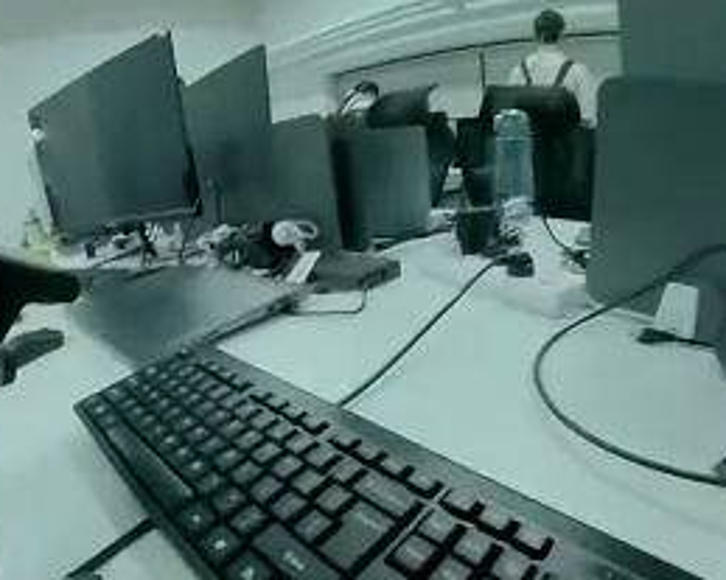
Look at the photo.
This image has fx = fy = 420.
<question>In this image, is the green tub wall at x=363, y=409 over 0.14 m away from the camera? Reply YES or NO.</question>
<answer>Not in view</answer>
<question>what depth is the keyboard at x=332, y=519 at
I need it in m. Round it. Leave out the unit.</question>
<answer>0.19</answer>
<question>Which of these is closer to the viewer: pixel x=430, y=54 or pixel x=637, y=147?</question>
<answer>pixel x=637, y=147</answer>
